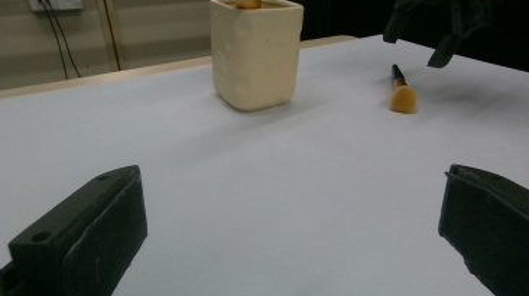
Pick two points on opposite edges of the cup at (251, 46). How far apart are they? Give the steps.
Physical size ≈ 9.6 cm
Opposite edges: (211, 46), (298, 46)
Size in the image = 298 − 211 = 87 px
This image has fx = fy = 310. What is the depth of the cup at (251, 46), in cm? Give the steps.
Depth = focal length × physical size ÷ size in the image = 310 × 9.6 ÷ 87 = 34.2 cm
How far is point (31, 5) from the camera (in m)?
1.118
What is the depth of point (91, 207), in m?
0.070
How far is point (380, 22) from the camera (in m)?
1.254
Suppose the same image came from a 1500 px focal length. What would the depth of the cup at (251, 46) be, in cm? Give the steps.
Depth = focal length × physical size ÷ size in the image = 1500 × 9.6 ÷ 87 = 165.5 cm
